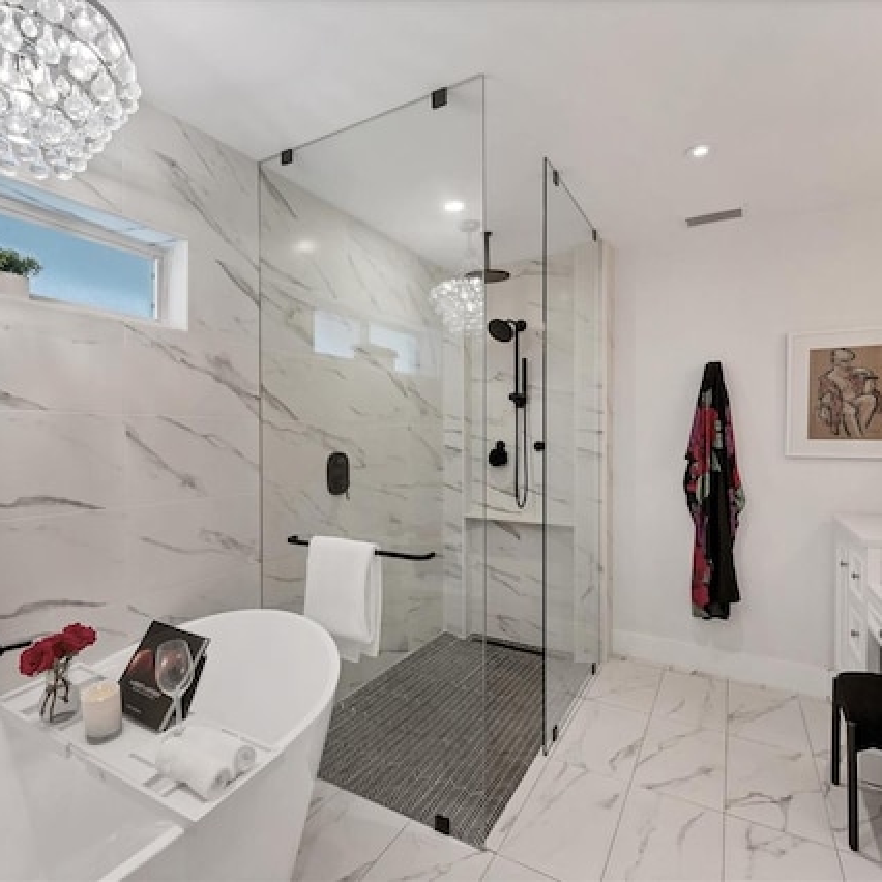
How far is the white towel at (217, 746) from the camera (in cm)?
129.0
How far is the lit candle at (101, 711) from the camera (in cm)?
140.7
